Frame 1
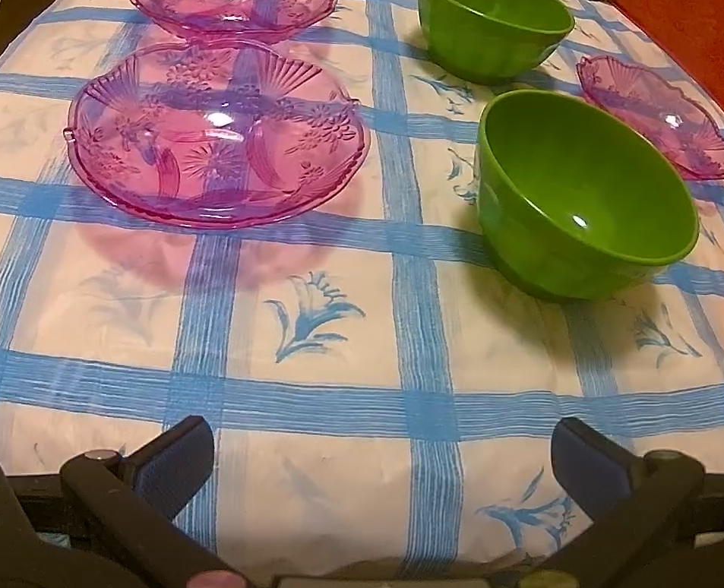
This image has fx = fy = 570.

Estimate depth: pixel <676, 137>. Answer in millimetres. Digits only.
511
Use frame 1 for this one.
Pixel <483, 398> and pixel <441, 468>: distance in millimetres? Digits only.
47
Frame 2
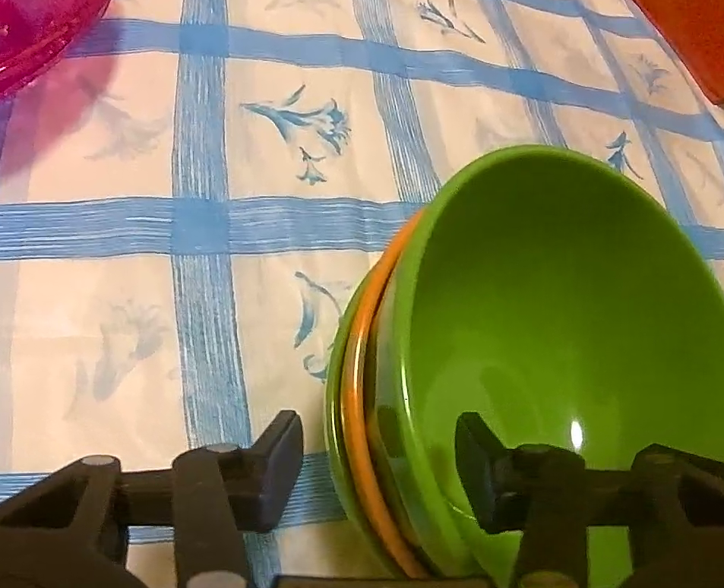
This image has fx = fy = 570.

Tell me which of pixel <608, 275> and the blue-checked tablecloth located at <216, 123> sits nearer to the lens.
pixel <608, 275>
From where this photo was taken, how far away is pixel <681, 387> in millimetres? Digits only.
181
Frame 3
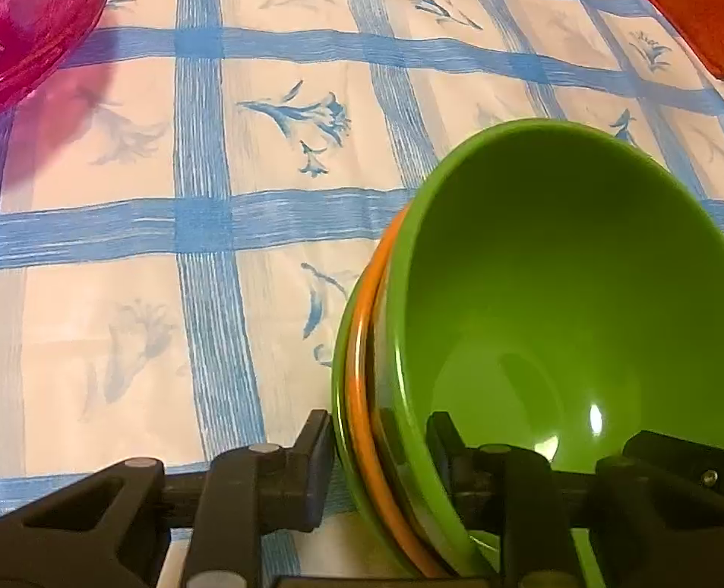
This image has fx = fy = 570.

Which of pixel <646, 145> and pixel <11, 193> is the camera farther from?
pixel <646, 145>
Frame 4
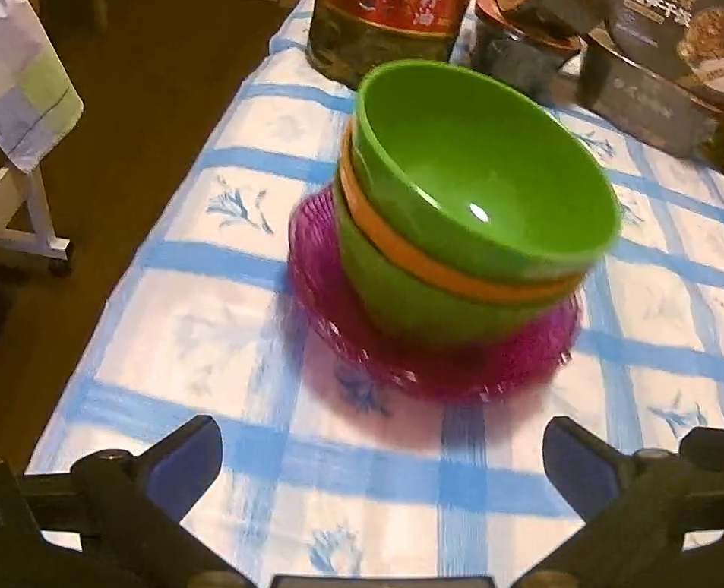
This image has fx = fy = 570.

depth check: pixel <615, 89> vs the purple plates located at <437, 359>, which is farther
pixel <615, 89>
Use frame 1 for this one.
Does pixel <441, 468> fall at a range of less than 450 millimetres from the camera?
Yep
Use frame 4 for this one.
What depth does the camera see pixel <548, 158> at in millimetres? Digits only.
318
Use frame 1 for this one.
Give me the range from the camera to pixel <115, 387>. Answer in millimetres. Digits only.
248
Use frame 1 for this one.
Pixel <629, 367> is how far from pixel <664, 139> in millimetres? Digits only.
315
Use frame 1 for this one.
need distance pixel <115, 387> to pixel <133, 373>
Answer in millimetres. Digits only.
12
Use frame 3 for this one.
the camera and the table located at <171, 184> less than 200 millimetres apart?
Nope
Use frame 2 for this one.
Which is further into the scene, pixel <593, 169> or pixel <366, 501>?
pixel <593, 169>
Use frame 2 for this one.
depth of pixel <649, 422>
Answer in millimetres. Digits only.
187
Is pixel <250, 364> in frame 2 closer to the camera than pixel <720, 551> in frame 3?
Nope
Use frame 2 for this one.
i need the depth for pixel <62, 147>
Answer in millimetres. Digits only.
233
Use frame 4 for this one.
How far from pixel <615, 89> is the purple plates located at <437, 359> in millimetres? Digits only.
485
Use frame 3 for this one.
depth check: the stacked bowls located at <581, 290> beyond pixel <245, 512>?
Yep
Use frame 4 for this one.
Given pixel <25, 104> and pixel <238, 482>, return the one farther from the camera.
pixel <25, 104>
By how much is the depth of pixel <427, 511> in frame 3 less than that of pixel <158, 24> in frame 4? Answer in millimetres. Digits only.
1453
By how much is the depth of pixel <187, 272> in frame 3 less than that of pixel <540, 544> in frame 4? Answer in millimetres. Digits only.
42
